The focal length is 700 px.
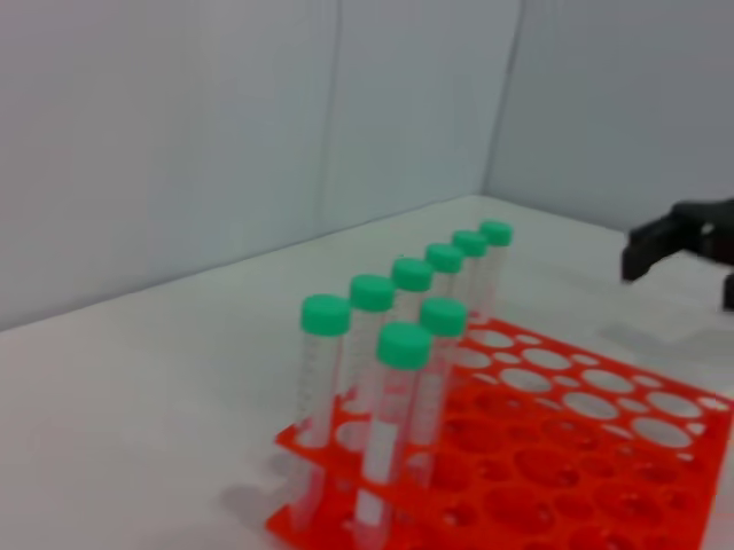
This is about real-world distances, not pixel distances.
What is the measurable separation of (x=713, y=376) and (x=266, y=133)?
416 millimetres

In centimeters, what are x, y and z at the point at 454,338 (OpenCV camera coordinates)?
(4.2, 2.7, 30.7)

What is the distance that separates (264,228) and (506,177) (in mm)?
440

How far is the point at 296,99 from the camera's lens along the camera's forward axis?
626 millimetres

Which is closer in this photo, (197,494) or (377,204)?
(197,494)

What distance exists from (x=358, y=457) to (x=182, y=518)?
0.092 metres

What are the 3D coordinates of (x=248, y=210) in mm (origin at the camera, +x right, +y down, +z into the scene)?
(-99, -61, 624)

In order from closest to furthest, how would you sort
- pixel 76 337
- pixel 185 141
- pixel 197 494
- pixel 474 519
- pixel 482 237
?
pixel 474 519
pixel 197 494
pixel 482 237
pixel 76 337
pixel 185 141

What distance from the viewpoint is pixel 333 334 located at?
0.948ft

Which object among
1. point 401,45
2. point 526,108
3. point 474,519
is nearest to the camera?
point 474,519

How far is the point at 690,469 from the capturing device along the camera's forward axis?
327 mm

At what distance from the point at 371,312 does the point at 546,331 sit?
311 mm

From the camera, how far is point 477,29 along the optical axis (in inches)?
32.98

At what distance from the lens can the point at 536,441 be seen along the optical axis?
336 mm

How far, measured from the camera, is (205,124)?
0.553 metres

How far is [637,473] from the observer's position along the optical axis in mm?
325

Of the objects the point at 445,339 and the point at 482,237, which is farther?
the point at 482,237

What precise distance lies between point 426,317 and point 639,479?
12.3 centimetres

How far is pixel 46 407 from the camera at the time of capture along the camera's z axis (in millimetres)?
396

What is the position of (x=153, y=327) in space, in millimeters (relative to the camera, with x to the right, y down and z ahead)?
(-147, 35, 500)

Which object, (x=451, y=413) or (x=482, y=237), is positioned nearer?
(x=451, y=413)

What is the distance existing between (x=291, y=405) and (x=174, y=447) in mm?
79

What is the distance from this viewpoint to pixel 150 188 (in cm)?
53.1
